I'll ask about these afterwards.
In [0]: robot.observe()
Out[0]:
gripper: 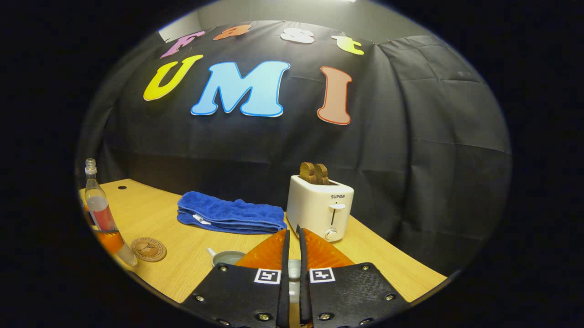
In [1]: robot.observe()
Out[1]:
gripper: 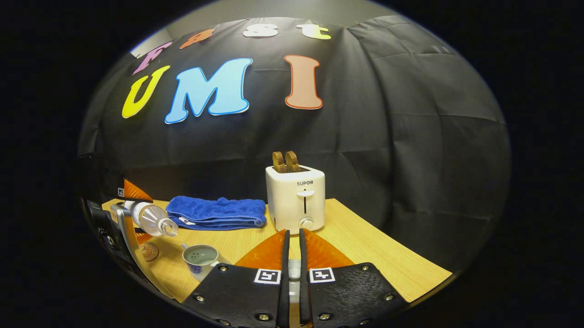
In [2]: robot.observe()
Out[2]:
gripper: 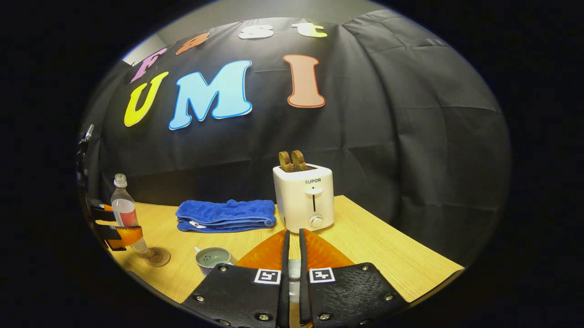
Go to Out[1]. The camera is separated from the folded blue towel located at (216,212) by thirty-six centimetres.
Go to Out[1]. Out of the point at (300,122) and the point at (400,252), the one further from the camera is the point at (300,122).
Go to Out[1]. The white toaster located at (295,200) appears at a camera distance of twenty-nine centimetres.
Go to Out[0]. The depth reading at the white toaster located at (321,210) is twenty-nine centimetres.
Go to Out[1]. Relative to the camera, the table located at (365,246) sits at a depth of twenty-three centimetres.
